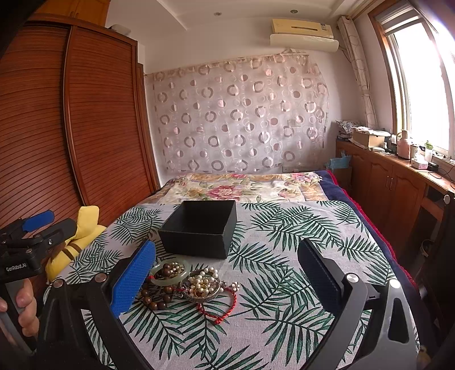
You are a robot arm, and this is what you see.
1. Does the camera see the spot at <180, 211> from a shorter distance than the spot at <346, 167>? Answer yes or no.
yes
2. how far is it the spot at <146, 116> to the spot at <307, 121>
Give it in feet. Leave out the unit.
6.9
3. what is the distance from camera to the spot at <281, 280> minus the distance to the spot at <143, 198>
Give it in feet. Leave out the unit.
-3.6
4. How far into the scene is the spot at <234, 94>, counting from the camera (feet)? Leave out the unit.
6.2
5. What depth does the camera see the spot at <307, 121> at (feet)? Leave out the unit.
6.1
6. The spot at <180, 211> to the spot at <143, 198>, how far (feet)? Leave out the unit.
3.7
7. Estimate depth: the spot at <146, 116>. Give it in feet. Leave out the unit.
6.7
